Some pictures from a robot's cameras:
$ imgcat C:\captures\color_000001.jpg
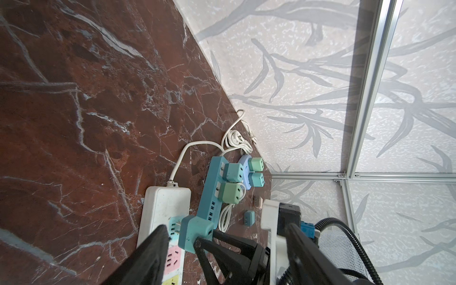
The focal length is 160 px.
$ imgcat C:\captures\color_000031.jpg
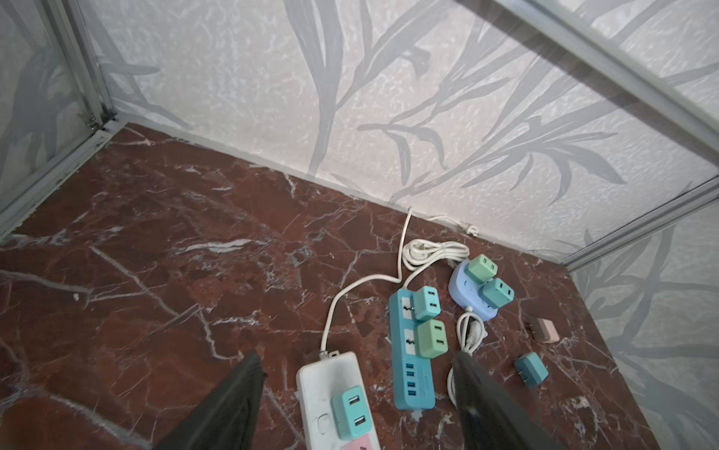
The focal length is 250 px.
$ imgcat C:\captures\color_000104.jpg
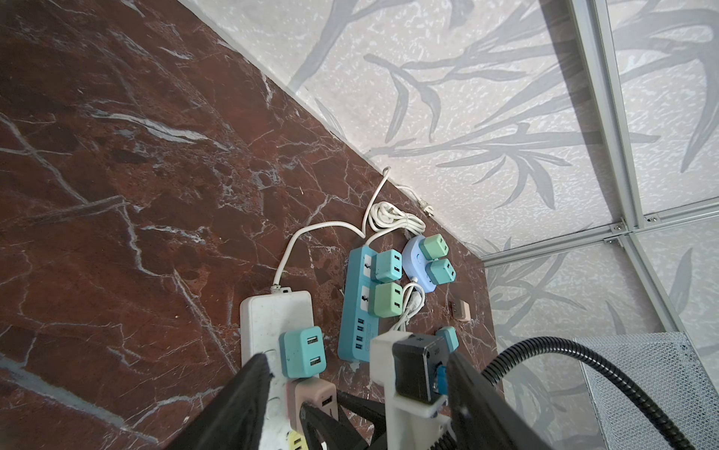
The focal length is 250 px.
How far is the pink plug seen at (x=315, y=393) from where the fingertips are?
Distance is 17 cm.
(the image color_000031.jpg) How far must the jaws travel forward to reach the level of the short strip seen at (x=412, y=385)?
I'd say 16 cm.
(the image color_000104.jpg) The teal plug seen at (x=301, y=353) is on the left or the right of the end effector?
Easy: left.
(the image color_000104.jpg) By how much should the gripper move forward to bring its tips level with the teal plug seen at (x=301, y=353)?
Close to 10 cm.
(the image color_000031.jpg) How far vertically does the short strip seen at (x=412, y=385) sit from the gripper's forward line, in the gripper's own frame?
I'd say 26 cm down.
